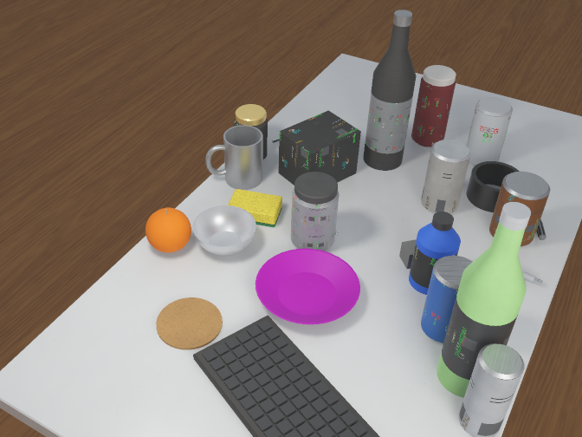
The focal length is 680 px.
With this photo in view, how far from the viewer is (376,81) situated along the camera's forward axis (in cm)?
122.9

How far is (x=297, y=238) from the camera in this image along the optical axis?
113.7cm

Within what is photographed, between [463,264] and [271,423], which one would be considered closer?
[271,423]

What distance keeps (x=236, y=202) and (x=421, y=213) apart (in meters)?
0.330

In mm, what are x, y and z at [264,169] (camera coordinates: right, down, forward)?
(-51, -95, 1324)

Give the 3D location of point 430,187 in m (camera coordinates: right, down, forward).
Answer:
(0.243, -0.054, 1.207)

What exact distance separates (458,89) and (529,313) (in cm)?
67.1

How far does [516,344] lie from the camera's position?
40.02 inches

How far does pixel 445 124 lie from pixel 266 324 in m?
0.603

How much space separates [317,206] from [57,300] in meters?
1.136

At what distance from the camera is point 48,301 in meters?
1.926

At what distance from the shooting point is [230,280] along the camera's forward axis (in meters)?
1.096

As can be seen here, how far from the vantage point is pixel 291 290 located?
3.539 feet

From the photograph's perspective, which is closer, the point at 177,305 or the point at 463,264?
the point at 463,264

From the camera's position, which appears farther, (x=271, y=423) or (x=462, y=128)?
(x=462, y=128)

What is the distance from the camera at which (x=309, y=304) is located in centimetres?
105.6

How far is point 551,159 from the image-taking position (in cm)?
137.3
